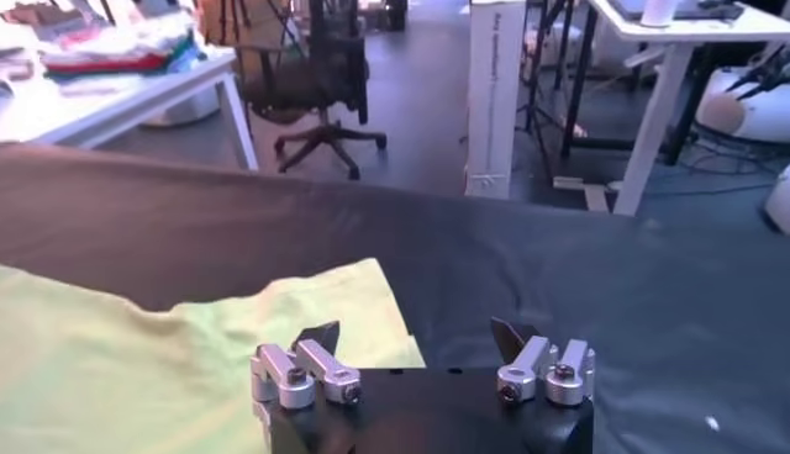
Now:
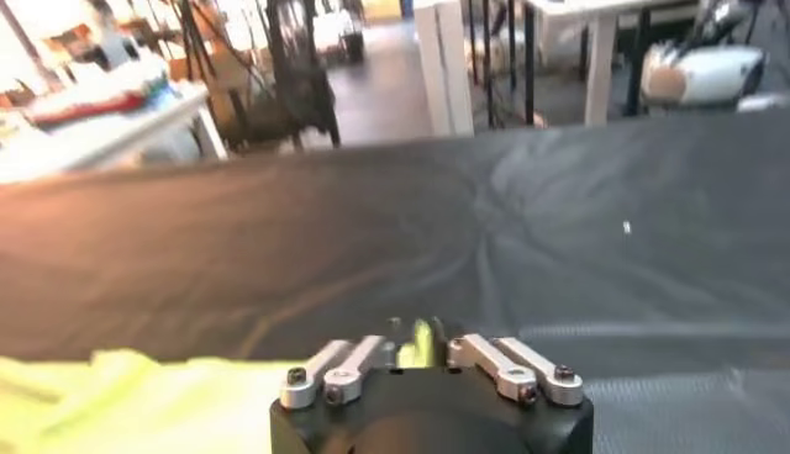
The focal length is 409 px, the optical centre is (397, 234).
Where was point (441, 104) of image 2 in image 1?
[483, 115]
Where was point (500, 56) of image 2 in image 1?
[551, 50]
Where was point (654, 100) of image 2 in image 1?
[705, 128]
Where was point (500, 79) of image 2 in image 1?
[545, 76]
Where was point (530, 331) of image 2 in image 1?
out of view
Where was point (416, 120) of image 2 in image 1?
[450, 105]
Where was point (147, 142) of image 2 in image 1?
[163, 106]
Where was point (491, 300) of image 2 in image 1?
out of view
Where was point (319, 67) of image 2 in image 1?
[358, 36]
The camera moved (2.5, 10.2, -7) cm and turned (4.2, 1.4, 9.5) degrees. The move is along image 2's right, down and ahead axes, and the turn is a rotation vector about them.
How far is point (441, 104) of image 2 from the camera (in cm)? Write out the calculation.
Same point in image 1: (483, 115)
Lens distortion: small
Without the rotation = (483, 115) rotated by (-4.2, -1.4, -9.5) degrees = (453, 136)
Disparity in y = 136 − 104 = 32 px
Pixels from centre = 136 − 234 = -98 px
Depth = (focal length × move down − pixels from centre × move ahead) / disparity = (409 × 10.2 − (-98) × (-7)) / 32 = (4171.8 − 686) / 32 = 3485.8 / 32 = 108.9 cm
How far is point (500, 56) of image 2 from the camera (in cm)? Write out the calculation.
Same point in image 1: (551, 50)
Lens distortion: small
Without the rotation = (551, 50) rotated by (-4.2, -1.4, -9.5) degrees = (506, 65)
Disparity in y = 65 − 56 = 9 px, too small to triangulate
Depth by eye ≈ 338.1 cm
